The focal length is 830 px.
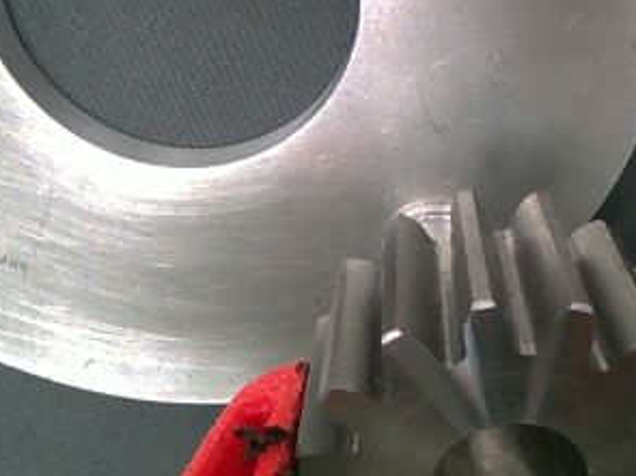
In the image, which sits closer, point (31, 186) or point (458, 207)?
point (458, 207)

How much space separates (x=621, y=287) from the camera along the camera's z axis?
8.0 centimetres

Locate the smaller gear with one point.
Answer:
(503, 436)

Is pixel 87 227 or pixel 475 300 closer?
pixel 475 300

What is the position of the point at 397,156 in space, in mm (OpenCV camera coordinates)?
(12, -12, 121)

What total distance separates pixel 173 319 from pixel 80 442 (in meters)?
0.036

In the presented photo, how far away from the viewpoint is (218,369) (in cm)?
14.3

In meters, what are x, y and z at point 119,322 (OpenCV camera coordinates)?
(-0.031, 0.013, 0.140)

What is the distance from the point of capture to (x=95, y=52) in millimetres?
123

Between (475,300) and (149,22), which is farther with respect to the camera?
(149,22)

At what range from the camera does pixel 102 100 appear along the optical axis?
0.415ft

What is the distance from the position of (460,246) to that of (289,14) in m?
0.050

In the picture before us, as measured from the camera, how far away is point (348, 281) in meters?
0.093

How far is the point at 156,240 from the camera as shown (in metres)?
0.131

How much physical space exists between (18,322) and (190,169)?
4.0 cm

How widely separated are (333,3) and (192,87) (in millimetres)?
25

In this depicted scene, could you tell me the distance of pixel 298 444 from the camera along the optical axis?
0.267ft

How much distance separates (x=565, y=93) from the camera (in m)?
0.115
